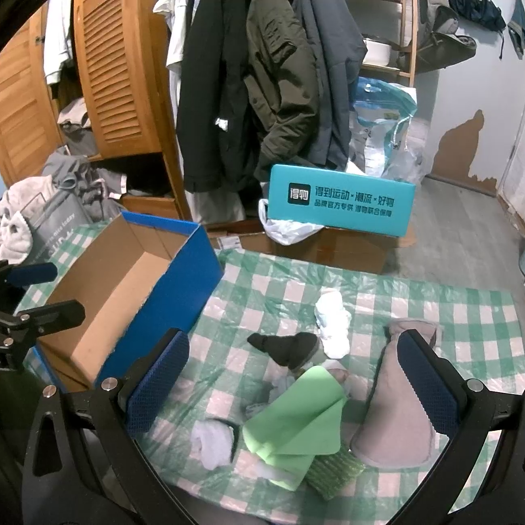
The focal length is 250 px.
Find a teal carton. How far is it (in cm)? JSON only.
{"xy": [341, 200], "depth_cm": 55.5}
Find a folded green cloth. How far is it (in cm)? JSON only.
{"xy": [300, 424], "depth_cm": 25.2}
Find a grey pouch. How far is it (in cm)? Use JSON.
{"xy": [397, 420], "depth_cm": 23.5}
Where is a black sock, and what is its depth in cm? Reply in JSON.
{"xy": [288, 347], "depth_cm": 31.1}
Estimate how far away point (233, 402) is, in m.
0.28
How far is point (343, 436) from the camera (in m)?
0.26
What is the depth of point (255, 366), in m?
0.32
